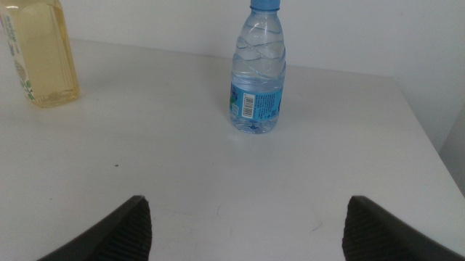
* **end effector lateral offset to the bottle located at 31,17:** 23.6 cm to the left
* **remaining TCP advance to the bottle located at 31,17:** 29.5 cm
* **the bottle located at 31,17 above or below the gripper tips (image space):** above
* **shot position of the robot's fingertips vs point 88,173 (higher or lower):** lower
